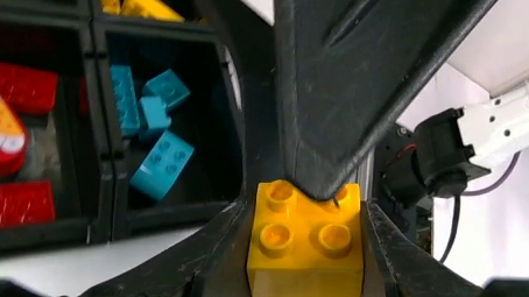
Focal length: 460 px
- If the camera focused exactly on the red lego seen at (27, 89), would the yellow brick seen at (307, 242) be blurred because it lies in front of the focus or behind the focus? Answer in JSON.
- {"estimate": "in front of the focus"}
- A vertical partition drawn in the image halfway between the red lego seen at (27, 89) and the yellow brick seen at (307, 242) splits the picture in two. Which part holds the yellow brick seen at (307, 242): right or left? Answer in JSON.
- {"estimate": "right"}
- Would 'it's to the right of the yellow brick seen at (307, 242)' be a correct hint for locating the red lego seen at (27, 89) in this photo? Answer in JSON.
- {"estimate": "no"}
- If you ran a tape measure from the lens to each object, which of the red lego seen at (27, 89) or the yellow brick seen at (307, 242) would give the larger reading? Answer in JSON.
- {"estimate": "the red lego"}
